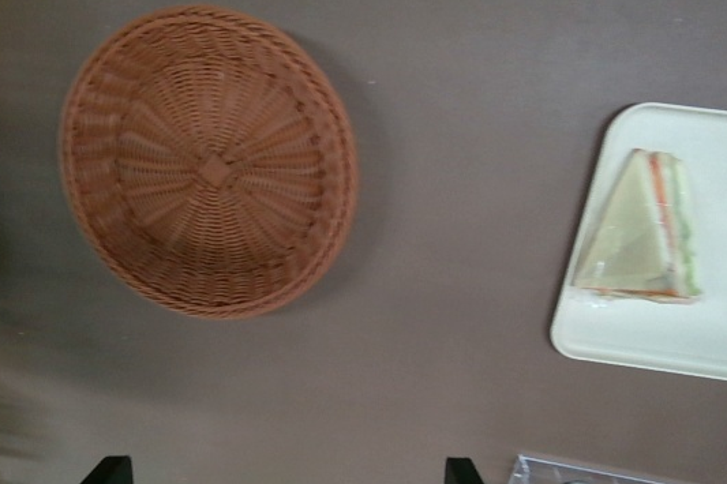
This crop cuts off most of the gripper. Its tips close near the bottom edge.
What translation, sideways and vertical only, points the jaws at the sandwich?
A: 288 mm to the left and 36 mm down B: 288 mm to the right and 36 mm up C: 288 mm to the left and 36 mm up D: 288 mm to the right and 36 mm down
B

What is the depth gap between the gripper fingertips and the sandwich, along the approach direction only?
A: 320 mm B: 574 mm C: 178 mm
A

